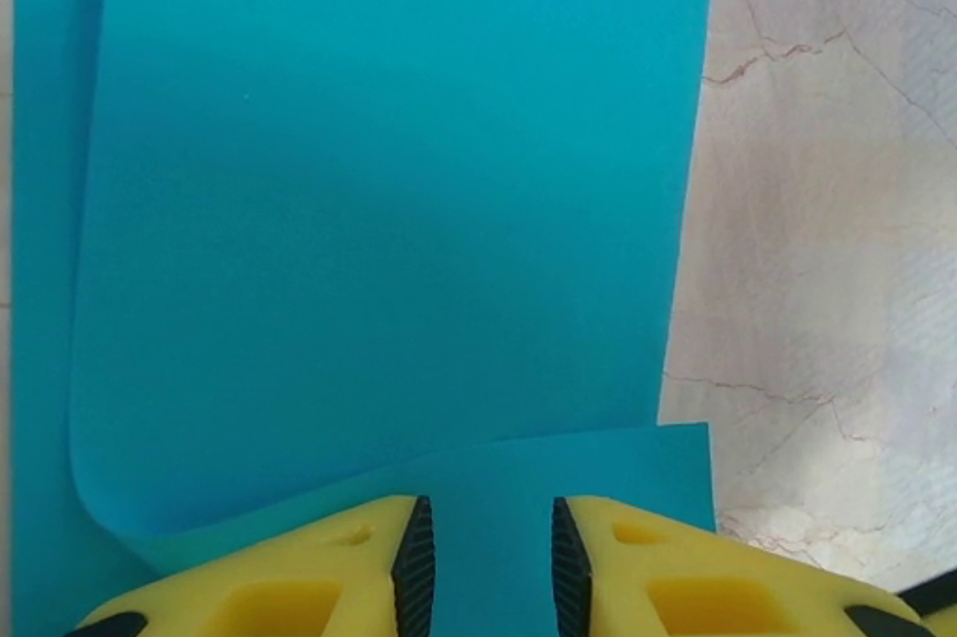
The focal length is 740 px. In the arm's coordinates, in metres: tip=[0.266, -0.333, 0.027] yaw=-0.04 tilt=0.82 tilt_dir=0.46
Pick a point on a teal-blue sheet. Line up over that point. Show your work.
Teal-blue sheet: at (348, 240)
Going straight down, the gripper lands at: (450, 514)
Gap right in the image ~ -0.015 m
Gap up in the image ~ 0.037 m
Image right, in the arm's axes = (cos(yaw), sin(yaw)) = (cos(-0.04), sin(-0.04)) = (0.999, -0.040)
Image up, in the arm's axes = (-sin(yaw), cos(yaw)) = (0.040, 0.999)
Move = gap right * image right + gap up * image up = -0.015 * (0.999, -0.040) + 0.037 * (0.040, 0.999) = (-0.014, 0.038) m
New position = tip + move = (0.266, -0.333) + (-0.014, 0.038) = (0.252, -0.295) m
Length of the move = sqrt((-0.014)**2 + 0.038**2) = 0.040 m
Lined up to begin with (within 0.02 m)? 0.040 >= 0.02, so no
